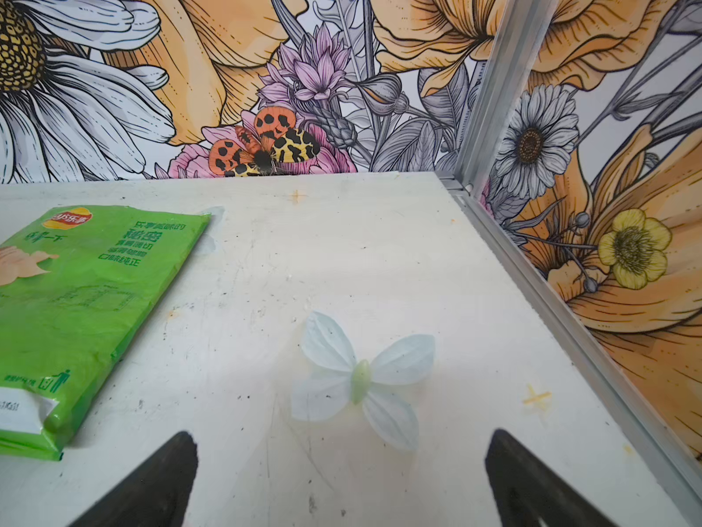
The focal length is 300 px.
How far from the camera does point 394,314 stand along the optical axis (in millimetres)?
251

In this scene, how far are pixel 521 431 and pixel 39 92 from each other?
0.55m

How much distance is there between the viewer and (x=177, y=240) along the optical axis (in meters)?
0.28

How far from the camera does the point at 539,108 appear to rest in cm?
36.6

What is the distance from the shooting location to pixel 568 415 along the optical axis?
0.661 ft

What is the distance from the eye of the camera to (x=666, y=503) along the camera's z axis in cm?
17.0

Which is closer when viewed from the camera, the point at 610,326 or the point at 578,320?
the point at 610,326

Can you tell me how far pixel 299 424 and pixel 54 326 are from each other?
0.586 ft

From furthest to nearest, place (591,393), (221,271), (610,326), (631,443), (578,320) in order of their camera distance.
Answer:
1. (578,320)
2. (610,326)
3. (221,271)
4. (591,393)
5. (631,443)

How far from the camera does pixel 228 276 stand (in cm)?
26.8

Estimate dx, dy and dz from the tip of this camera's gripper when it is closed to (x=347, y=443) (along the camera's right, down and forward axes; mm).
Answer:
(2, 48, 85)

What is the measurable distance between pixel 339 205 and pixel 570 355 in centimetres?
26.2

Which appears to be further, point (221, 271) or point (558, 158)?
point (558, 158)

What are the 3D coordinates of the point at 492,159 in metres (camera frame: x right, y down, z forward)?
(0.203, -0.139, 0.442)

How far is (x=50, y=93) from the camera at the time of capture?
32.6 cm

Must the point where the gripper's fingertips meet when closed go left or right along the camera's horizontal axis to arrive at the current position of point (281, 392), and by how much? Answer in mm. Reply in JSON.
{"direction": "left", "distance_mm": 43}

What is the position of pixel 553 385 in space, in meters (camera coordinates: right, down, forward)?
(0.147, 0.083, 0.216)

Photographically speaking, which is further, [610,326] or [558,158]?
[558,158]

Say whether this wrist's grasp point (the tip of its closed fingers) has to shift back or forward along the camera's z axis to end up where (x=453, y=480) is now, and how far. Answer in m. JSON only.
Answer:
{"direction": "forward", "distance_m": 0.076}

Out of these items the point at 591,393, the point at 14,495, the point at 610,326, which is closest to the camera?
the point at 14,495

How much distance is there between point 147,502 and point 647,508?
0.828ft

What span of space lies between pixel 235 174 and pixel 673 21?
1.491ft

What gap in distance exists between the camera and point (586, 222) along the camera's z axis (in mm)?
315

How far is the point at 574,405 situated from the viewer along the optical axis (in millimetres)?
207

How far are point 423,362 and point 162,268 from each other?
0.23 metres

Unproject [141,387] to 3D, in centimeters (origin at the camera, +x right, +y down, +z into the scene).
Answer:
(-14.2, 7.9, 19.0)

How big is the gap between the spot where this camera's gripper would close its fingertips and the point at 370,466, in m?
0.10
